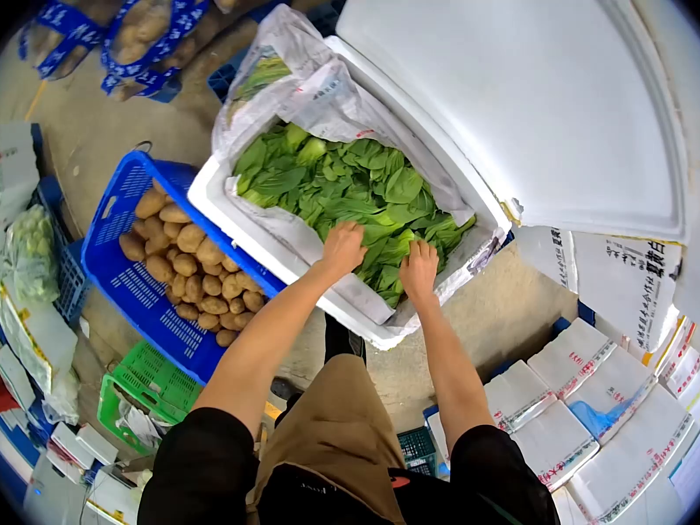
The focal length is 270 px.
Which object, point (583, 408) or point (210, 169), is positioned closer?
point (210, 169)

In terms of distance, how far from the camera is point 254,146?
1.718 ft

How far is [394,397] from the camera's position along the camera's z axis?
1.327 m

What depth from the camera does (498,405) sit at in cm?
100.4

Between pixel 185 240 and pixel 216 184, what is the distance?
402mm

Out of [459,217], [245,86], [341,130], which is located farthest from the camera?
[459,217]

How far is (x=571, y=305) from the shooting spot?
1294 mm

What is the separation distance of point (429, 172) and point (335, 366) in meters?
0.502

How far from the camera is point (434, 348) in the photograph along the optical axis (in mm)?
430

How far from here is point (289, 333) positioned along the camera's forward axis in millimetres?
357

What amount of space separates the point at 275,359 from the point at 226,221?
307 millimetres

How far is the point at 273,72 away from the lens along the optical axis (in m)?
0.386

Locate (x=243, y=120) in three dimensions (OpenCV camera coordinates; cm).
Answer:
(-19.8, -26.3, 42.1)

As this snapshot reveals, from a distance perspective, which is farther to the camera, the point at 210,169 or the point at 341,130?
the point at 341,130

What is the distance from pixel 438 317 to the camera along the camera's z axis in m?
0.463

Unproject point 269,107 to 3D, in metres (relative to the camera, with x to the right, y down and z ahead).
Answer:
(-0.150, -0.286, 0.423)

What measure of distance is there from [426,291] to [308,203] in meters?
0.335

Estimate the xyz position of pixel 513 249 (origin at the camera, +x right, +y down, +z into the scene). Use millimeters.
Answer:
(757, -62, 1081)

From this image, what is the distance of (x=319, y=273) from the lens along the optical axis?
44.9cm

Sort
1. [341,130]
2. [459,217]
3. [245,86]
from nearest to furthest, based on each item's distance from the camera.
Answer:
[245,86]
[341,130]
[459,217]

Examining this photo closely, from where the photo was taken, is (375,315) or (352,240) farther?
(375,315)

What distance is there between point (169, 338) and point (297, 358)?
614 mm

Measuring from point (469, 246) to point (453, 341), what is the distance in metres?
0.295
